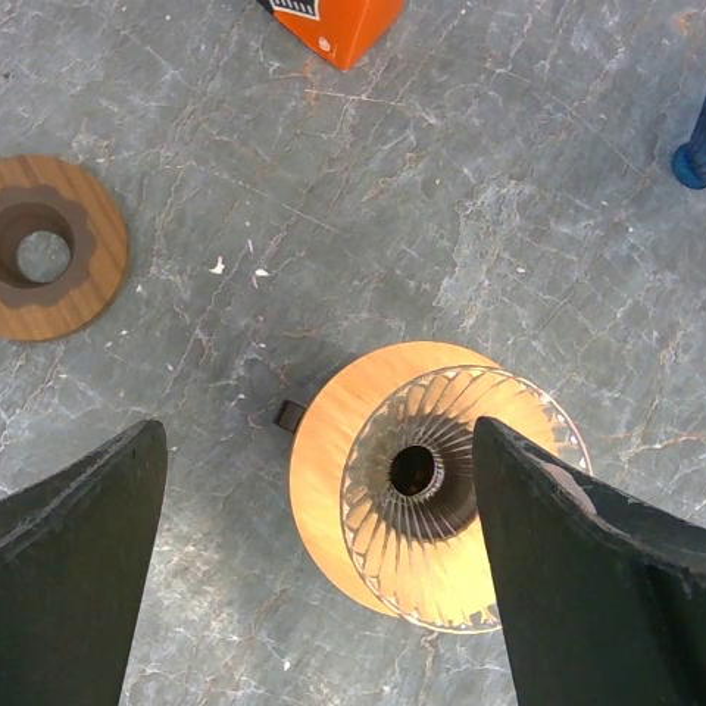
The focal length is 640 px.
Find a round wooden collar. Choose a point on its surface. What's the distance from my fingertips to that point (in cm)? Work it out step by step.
Where the fingertips would meet: at (316, 434), depth: about 14.9 cm
Round wooden collar: at (27, 194), depth: about 33.3 cm
Forward = object depth - fingertip depth = 33.3 - 14.9 = 18.4 cm
Right of the fingertips: about -15.5 cm
Down from the fingertips: about -10.3 cm
Straight-line distance = sqrt(forward^2 + right^2 + down^2) = sqrt(18.4^2 + (-15.5)^2 + (-10.3)^2) = 26.2 cm
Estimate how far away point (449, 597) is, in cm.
27.0
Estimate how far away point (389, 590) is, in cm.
26.6
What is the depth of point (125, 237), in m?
0.339
